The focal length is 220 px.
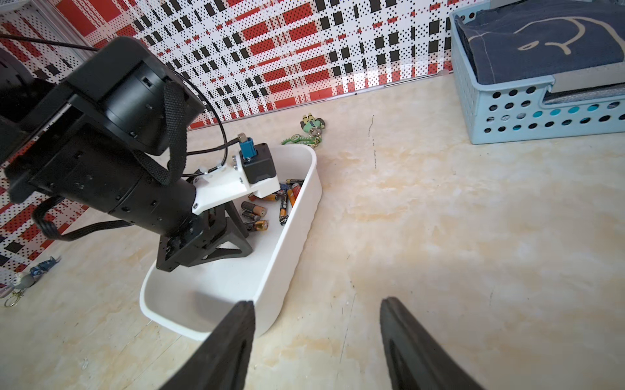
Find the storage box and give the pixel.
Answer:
(298, 219)

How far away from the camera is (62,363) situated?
294 mm

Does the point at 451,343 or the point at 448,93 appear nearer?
the point at 451,343

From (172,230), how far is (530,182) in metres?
0.395

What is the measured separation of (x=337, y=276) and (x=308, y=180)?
111mm

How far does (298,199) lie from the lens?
0.842ft

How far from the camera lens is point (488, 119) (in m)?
0.273

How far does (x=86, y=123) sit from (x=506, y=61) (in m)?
0.423

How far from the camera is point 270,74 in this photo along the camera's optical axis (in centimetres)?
60.2

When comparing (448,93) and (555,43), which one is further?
(448,93)

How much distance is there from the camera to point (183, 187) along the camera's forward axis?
0.225 m

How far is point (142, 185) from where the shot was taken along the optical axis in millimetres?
195

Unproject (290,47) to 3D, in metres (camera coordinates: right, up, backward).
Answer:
(-0.059, 0.335, -0.541)

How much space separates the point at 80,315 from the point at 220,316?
10.54 inches

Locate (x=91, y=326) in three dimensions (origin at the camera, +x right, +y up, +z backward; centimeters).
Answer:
(-32.6, -18.3, -31.9)

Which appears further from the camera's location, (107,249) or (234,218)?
(107,249)

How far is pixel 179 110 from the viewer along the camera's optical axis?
0.178 m

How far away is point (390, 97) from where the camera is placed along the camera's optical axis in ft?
1.519
